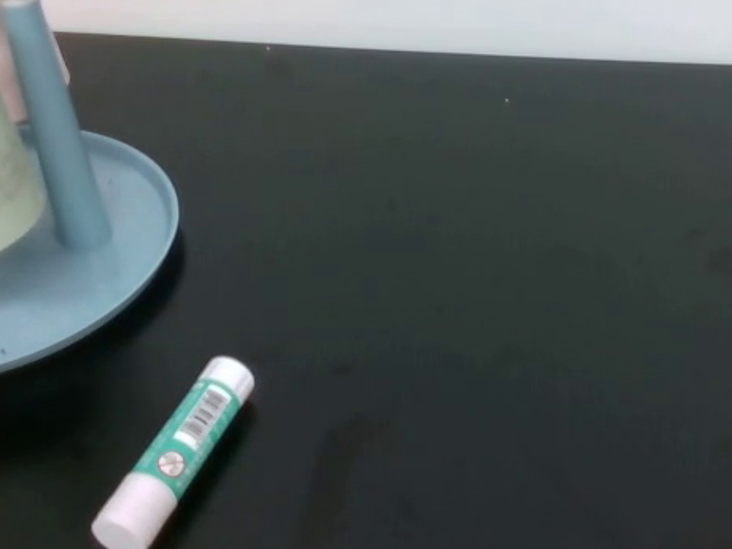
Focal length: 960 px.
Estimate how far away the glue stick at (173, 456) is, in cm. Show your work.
Physical span ≈ 1.6 cm
Edge pixels: (153, 443), (196, 471)
Span in pixels = √((196 - 153)² + (471 - 443)²) = 51 px
Distance from the camera = focal length × physical span / span in pixels = 960 × 1.6 / 51 = 30.1 cm
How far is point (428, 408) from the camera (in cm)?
33.6
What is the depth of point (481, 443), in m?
0.326
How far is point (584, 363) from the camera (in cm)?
35.7
